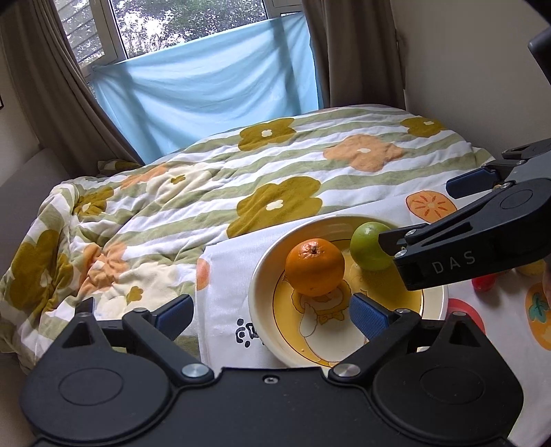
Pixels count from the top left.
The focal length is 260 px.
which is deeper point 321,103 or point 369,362 point 321,103
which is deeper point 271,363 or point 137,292 point 137,292
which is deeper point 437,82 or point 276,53 point 276,53
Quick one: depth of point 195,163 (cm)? about 103.8 centimetres
